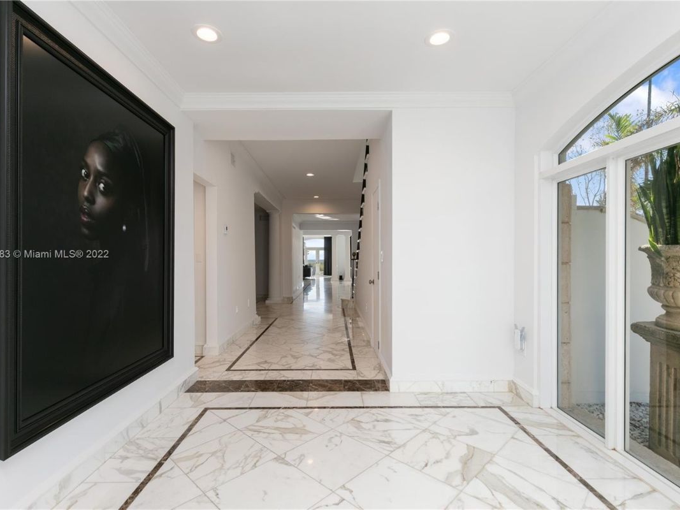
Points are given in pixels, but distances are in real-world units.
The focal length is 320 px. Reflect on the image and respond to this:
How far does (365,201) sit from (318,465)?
152 inches

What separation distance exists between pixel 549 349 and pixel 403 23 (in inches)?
107

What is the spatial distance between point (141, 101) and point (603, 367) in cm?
380

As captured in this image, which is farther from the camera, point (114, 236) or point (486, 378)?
point (486, 378)

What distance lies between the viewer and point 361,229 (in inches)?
225

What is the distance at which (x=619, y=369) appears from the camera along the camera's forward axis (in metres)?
2.06

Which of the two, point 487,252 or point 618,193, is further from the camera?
point 487,252

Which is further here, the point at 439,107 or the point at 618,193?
the point at 439,107

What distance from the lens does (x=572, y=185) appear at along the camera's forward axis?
8.37ft

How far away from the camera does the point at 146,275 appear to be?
2.43m

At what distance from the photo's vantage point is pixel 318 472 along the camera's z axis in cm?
190

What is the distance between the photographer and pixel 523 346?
9.51 ft

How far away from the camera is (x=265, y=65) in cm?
250

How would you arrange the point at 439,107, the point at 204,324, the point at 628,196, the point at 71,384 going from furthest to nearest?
the point at 204,324, the point at 439,107, the point at 628,196, the point at 71,384

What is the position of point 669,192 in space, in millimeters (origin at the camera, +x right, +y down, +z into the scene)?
(1834, -350, 1801)

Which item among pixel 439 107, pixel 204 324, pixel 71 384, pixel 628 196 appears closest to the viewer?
pixel 71 384

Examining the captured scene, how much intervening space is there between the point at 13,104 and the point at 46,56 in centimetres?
37

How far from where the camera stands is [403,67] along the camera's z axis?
100 inches

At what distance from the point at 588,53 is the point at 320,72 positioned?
1896mm

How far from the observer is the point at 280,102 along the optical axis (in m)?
2.97

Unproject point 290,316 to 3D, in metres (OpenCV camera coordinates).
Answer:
(-1.08, 1.33, 6.97)

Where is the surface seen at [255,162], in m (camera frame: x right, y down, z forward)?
(-1.48, -1.63, 5.65)

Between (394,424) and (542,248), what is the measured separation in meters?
1.90
